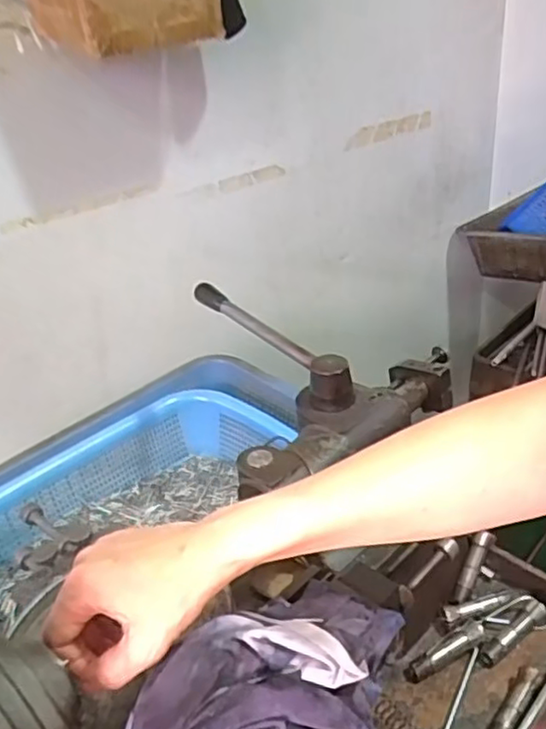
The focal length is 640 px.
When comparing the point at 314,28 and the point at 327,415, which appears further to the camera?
the point at 314,28

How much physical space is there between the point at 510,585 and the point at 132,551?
0.434m

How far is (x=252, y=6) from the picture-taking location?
0.955 metres

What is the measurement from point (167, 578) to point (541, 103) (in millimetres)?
1728

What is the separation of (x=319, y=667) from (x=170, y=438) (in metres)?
0.488

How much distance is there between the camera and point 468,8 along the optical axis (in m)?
1.124

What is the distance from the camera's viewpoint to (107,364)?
2.848 feet

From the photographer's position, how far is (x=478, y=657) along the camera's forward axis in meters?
0.575

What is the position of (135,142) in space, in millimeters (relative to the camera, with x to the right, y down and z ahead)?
(-153, -257, 790)

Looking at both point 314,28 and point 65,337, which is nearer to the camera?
point 65,337

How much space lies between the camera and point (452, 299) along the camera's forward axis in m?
1.423

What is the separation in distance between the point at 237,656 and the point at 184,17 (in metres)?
0.572

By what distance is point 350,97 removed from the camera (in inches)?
46.13

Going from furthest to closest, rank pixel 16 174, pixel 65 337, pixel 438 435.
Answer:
pixel 65 337, pixel 16 174, pixel 438 435

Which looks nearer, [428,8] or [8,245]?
[8,245]

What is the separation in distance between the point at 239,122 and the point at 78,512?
522 millimetres

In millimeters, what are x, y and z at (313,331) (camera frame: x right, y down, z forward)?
(70, -53, 1045)

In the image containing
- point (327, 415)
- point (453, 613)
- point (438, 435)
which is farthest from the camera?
point (453, 613)

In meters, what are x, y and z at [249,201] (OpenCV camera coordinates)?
(-0.027, -0.227, 0.923)

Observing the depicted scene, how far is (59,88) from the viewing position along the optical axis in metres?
0.719

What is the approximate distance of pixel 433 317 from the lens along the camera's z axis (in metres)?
1.219

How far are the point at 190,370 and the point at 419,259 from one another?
1.858ft

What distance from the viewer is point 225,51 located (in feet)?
2.677
